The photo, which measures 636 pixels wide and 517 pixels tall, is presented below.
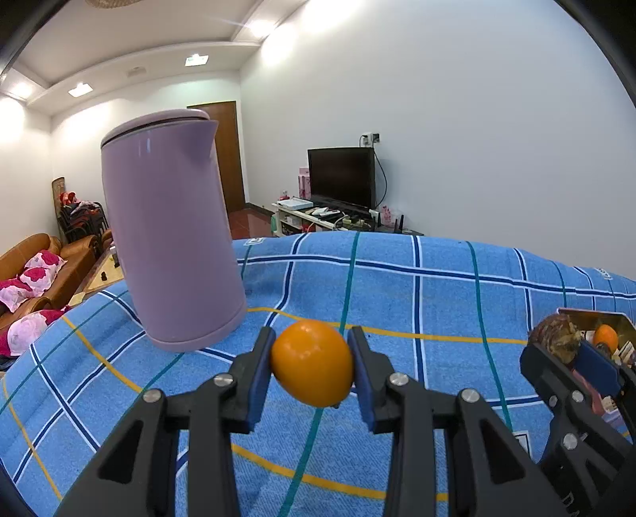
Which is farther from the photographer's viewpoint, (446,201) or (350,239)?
(446,201)

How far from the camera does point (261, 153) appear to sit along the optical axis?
10.608 ft

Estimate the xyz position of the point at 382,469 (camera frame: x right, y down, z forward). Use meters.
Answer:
(0.046, 0.127, 0.113)

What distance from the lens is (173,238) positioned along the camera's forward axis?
7.33 inches

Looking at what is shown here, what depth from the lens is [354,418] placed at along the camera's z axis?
0.152m

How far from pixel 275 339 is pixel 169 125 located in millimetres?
183

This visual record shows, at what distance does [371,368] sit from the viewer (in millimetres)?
85

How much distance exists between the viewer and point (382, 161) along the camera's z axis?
156.3 centimetres

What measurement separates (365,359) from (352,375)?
0.040 feet

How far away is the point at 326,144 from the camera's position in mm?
2010

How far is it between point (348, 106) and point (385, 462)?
83.76 inches

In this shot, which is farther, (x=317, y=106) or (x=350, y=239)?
(x=317, y=106)

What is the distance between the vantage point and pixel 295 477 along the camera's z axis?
113 millimetres

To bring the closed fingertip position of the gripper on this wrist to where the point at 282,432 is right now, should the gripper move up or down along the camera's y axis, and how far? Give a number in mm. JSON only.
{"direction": "down", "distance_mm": 78}

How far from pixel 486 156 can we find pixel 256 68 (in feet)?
11.490

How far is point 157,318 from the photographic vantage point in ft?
0.680

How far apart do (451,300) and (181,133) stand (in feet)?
1.037

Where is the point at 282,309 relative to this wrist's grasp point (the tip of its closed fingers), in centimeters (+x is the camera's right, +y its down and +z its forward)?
(-3.2, 0.8, 14.7)

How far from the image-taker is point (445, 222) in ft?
4.287

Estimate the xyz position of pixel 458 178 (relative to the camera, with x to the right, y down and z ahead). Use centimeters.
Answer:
(84.4, -53.5, 113.6)

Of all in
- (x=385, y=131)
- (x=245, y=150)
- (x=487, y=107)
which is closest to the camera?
(x=487, y=107)

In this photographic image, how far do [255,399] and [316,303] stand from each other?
0.204 metres

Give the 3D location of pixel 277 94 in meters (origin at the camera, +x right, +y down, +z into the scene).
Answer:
(-0.416, -2.209, 2.429)

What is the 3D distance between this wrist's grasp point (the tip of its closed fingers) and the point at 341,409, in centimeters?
7.7

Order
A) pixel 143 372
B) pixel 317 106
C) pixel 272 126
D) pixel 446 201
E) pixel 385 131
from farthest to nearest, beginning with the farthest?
1. pixel 272 126
2. pixel 317 106
3. pixel 385 131
4. pixel 446 201
5. pixel 143 372

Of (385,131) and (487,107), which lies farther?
(385,131)

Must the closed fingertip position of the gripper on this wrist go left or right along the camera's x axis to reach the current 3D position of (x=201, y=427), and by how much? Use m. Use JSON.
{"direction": "left", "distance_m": 0.030}
